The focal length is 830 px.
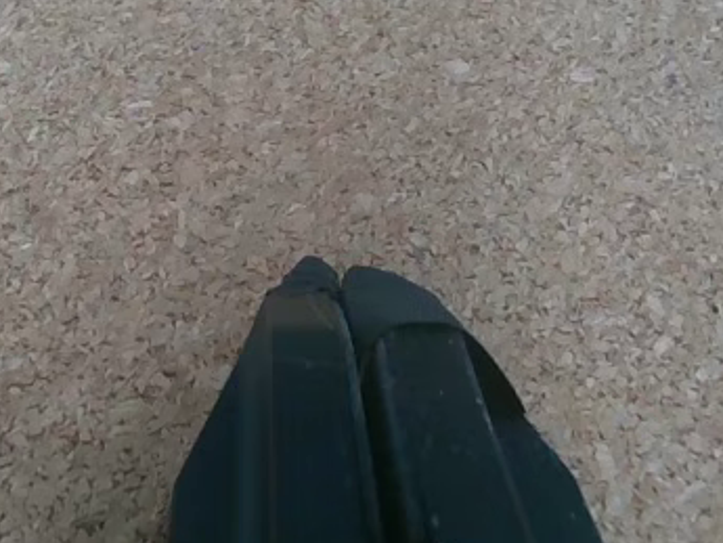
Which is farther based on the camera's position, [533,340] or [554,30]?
[554,30]

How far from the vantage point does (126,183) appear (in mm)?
112

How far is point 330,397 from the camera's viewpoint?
73mm

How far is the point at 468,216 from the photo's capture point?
11.5 centimetres

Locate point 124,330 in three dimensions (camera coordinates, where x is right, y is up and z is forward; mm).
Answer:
(-30, -7, 101)

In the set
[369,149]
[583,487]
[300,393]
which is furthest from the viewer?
[369,149]

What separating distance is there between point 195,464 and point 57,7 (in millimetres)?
86

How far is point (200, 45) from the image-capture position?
0.411 feet

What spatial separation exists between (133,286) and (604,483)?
2.42 inches

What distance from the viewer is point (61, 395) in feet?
0.32

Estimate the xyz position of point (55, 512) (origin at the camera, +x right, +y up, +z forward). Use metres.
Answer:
(-0.034, -0.027, 0.090)

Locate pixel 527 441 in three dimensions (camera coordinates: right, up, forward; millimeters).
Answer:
(14, -14, 73)

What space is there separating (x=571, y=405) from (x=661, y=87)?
5.6 cm

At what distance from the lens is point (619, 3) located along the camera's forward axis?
0.14 meters

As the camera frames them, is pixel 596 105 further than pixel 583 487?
Yes

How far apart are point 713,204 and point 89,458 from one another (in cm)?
9.0

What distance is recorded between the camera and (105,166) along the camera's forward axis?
0.11 metres

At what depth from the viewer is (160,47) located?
0.409 feet

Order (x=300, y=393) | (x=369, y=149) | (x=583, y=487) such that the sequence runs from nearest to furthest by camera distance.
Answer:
1. (x=300, y=393)
2. (x=583, y=487)
3. (x=369, y=149)

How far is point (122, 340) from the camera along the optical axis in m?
0.10

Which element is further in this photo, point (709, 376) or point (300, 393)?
point (709, 376)

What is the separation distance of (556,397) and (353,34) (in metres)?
0.06
